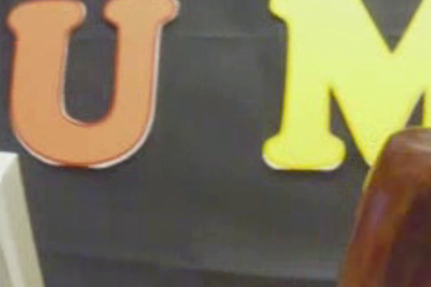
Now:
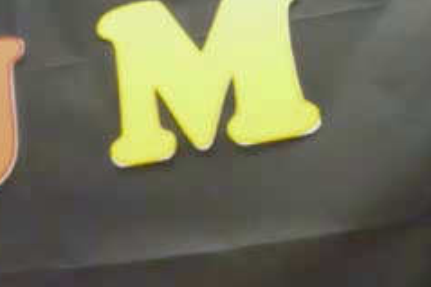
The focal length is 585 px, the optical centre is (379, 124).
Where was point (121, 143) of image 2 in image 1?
[279, 141]
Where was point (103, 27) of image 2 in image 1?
[277, 3]
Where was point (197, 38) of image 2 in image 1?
[389, 37]
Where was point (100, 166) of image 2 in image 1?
[248, 162]
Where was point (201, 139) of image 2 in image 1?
[373, 155]
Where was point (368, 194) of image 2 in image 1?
out of view
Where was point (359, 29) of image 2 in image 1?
out of view
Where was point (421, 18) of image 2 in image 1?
out of view
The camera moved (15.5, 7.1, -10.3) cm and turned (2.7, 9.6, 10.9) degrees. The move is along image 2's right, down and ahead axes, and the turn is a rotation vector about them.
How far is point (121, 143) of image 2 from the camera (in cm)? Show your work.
In image 1: (279, 141)
Lens distortion: too large to triangulate
Depth by eye ≈ 86.5 cm
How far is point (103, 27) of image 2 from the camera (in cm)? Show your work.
In image 1: (277, 3)
Lens distortion: too large to triangulate
Depth by eye ≈ 87.6 cm
